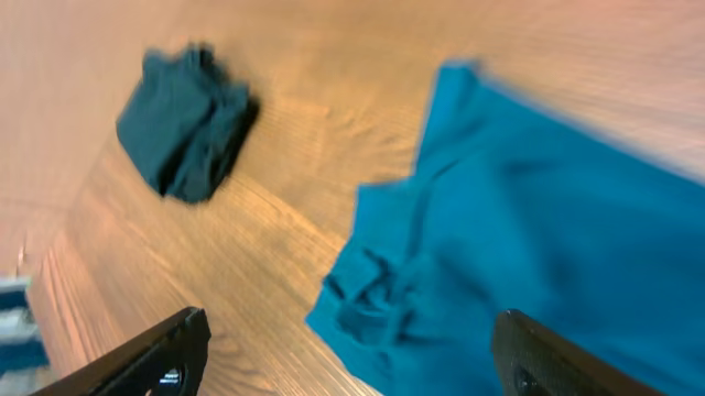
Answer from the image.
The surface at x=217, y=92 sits 0.46 m from the camera.
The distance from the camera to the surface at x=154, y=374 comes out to 0.07 m.
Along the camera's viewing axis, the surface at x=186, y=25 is 0.67 m out.
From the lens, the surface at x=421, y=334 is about 0.28 m away.
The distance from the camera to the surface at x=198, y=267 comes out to 0.46 m.
